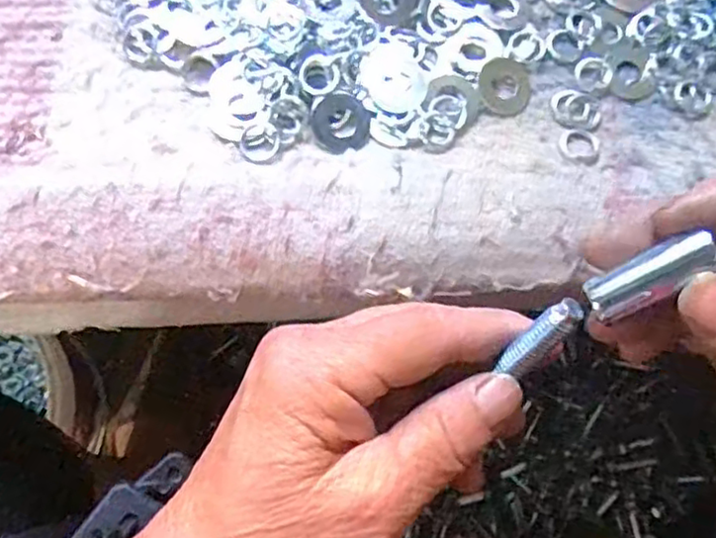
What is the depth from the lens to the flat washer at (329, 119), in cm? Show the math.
Edge pixels: (339, 93), (339, 153)
Physical size parallel to the image plane: about 2.2 cm
Size in the image = 153 - 93 = 60 px
Focal length: about 670 px
Depth = focal length * physical size / size in the image = 670 * 2.2 / 60 = 24.6 cm
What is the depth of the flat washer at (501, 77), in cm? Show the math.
Edge pixels: (504, 57), (504, 116)
Physical size parallel to the image plane: about 2.2 cm
Size in the image = 116 - 57 = 59 px
Depth = focal length * physical size / size in the image = 670 * 2.2 / 59 = 25.0 cm
